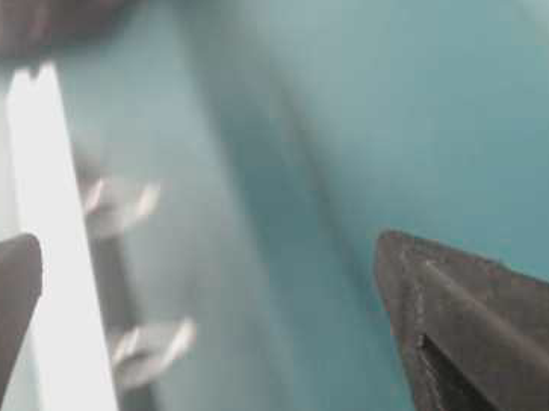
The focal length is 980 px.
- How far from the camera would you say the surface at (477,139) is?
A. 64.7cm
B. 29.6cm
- A
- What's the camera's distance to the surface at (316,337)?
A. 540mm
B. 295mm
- A
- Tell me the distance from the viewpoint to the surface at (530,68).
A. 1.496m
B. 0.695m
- B
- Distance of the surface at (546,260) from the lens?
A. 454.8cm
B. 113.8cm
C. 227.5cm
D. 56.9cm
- D
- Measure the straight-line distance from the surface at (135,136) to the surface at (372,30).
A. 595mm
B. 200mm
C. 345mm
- B
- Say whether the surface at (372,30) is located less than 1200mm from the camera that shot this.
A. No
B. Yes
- B
